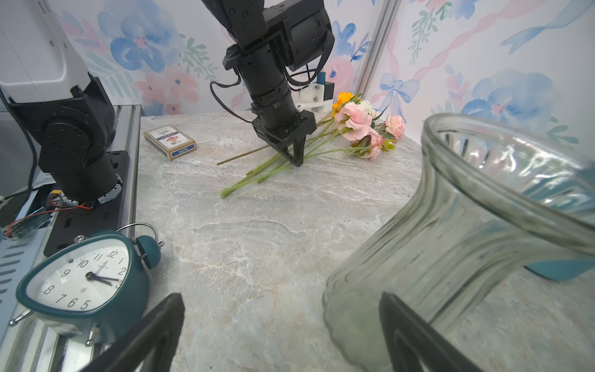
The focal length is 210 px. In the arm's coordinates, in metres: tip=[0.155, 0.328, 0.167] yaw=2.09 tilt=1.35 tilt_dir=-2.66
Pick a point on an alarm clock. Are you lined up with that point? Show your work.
Alarm clock: pixel (83, 291)
Going straight down, the gripper lands: below the picture
Error right in the picture ≈ -0.162 m
Error up in the picture ≈ 0.051 m
Picture right, in the arm's axes = (cos(yaw), sin(yaw)) = (cos(2.09), sin(2.09)) = (-0.496, 0.868)
Picture up, in the arm's axes = (-sin(yaw), cos(yaw)) = (-0.868, -0.496)
Move = error right × picture right + error up × picture up = -0.162 × (-0.496, 0.868) + 0.051 × (-0.868, -0.496) = (0.036, -0.166) m
Target = tip + move = (0.155, 0.328) + (0.036, -0.166) = (0.191, 0.162) m
Distance to move = √(0.036² + (-0.166)²) = 0.170 m
Lined up (within 0.02 m)? 0.170 ≥ 0.02, so no
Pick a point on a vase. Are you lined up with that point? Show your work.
Vase: pixel (499, 211)
Going straight down, the gripper lands: below the picture
Error right in the picture ≈ 0.081 m
Error up in the picture ≈ 0.016 m
Picture right, in the arm's axes = (cos(yaw), sin(yaw)) = (cos(2.09), sin(2.09)) = (-0.496, 0.868)
Picture up, in the arm's axes = (-sin(yaw), cos(yaw)) = (-0.868, -0.496)
Move = error right × picture right + error up × picture up = 0.081 × (-0.496, 0.868) + 0.016 × (-0.868, -0.496) = (-0.054, 0.062) m
Target = tip + move = (0.155, 0.328) + (-0.054, 0.062) = (0.101, 0.390) m
Distance to move = √((-0.054)² + 0.062²) = 0.082 m
Lined up (within 0.02 m)? 0.082 ≥ 0.02, so no
